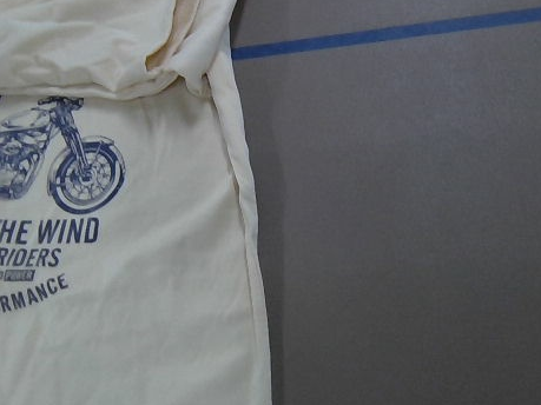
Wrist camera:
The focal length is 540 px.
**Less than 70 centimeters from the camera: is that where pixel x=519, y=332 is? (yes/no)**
Yes

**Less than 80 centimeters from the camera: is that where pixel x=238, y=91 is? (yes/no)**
Yes

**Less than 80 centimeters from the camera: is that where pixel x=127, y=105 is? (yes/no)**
Yes

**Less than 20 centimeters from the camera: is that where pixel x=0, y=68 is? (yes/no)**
No

